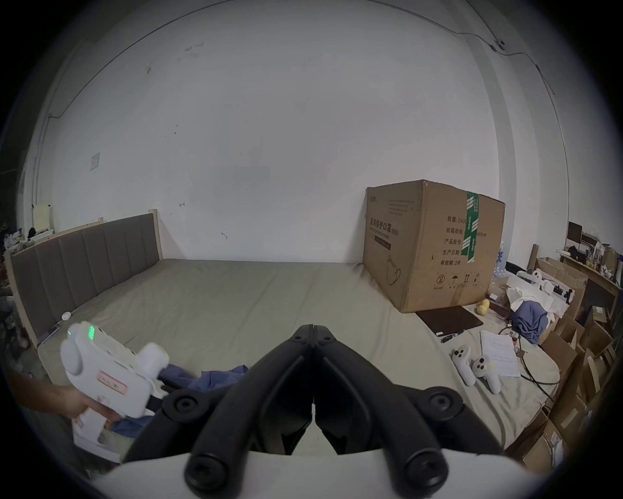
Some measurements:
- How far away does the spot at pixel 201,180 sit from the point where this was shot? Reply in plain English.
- It's 1045 mm away.
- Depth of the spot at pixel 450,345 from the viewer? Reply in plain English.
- Roughly 423 mm.
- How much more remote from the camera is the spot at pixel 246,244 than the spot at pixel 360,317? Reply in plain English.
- Around 555 mm deeper.
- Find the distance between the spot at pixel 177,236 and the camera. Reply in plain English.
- Its depth is about 1135 mm.
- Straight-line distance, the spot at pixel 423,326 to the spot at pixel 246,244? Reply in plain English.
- Estimated: 1085 mm.
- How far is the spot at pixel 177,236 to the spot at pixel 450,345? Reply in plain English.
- Around 1641 mm, point to point.
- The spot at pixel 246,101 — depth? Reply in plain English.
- It's roughly 913 mm from the lens.
